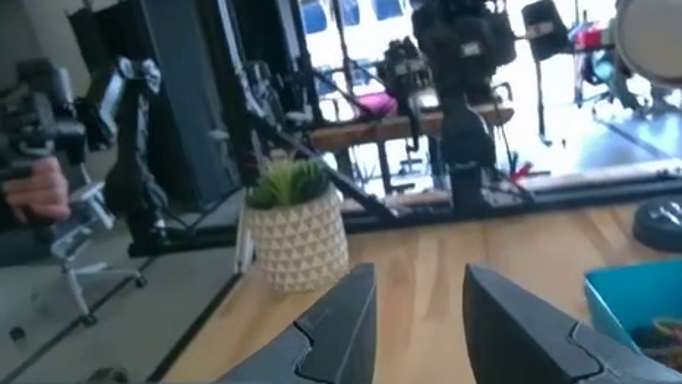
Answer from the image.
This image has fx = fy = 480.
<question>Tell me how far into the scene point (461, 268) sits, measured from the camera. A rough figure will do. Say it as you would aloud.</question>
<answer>sixty-four centimetres</answer>
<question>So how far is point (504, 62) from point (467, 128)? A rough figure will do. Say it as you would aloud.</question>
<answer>twenty-four centimetres</answer>
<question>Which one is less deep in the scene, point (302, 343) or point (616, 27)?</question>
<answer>point (302, 343)</answer>
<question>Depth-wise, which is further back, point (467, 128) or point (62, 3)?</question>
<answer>point (62, 3)</answer>
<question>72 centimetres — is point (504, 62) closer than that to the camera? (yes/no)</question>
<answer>yes</answer>
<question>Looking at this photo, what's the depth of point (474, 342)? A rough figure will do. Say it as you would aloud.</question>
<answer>nine centimetres</answer>
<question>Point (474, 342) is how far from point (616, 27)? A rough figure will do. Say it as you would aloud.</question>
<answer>fifty-four centimetres</answer>
